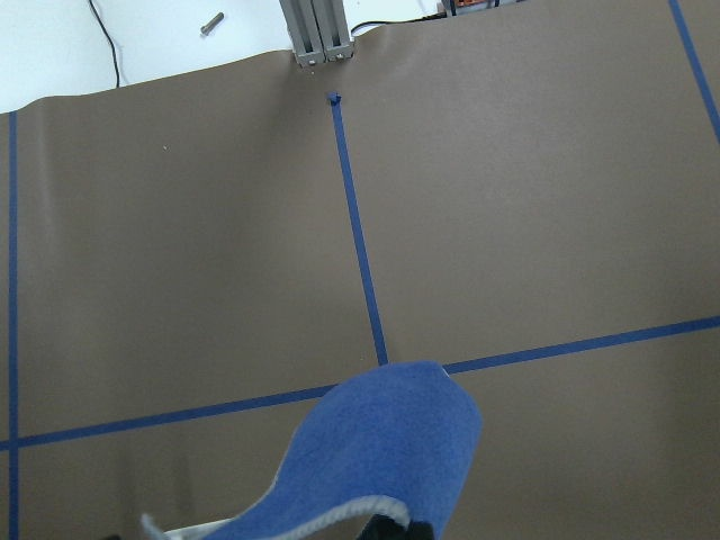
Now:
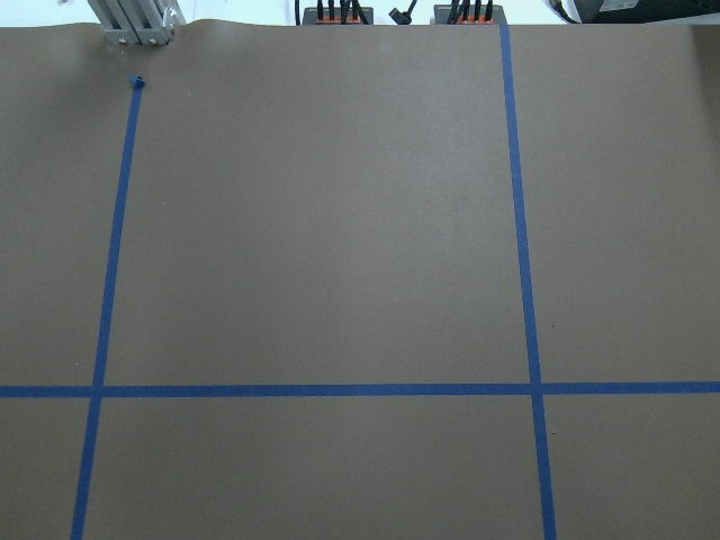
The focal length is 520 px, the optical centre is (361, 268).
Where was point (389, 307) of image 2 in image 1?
[628, 261]
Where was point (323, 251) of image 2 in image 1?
[552, 221]
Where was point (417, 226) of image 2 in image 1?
[634, 182]
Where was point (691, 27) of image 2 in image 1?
out of view
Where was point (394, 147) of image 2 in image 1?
[591, 113]
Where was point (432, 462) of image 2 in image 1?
[705, 392]
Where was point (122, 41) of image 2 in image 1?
[312, 62]
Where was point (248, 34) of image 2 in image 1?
[422, 32]
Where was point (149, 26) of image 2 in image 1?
[338, 43]
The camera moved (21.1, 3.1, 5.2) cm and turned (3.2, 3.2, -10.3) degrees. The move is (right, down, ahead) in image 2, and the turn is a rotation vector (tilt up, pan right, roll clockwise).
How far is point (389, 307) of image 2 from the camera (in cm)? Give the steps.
In image 1: (628, 261)
Lens distortion: small
With the camera's turn undone = (628, 261) rotated by (-3.2, -3.2, 10.3) degrees = (588, 334)
Shift in x = 588 - 389 = 199 px
Pixels from centre = 588 - 361 = 227 px
Depth = (focal length * move right - pixels from centre * move ahead) / shift = (520 * 21.1 - 227 * 5.2) / 199 = (10972 - 1180.4) / 199 = 9791.6 / 199 = 49.2 cm
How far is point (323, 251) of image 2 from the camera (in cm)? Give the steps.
In image 1: (552, 221)
Lens distortion: small
With the camera's turn undone = (552, 221) rotated by (-3.2, -3.2, 10.3) degrees = (522, 282)
Shift in x = 522 - 323 = 199 px
Pixels from centre = 522 - 361 = 161 px
Depth = (focal length * move right - pixels from centre * move ahead) / shift = (520 * 21.1 - 161 * 5.2) / 199 = (10972 - 837.2) / 199 = 10134.8 / 199 = 50.9 cm
